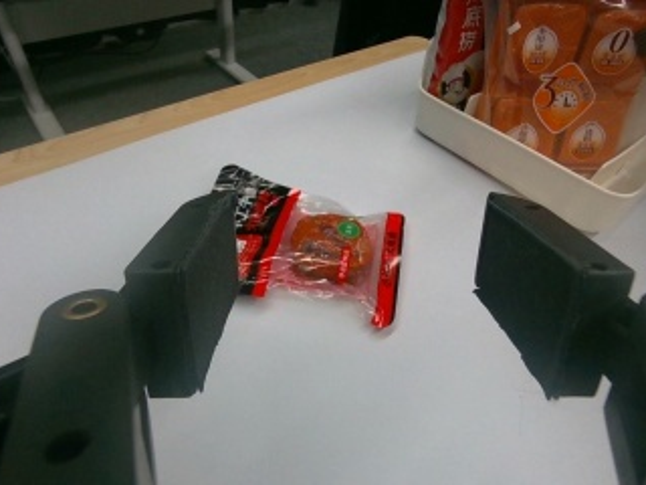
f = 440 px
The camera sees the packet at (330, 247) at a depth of 0.314 m.
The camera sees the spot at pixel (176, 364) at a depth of 0.078 m.
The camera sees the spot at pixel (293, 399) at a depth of 0.255 m.
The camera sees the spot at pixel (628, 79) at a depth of 0.382 m.
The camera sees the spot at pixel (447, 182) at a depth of 0.415 m.
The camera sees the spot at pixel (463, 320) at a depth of 0.305 m.
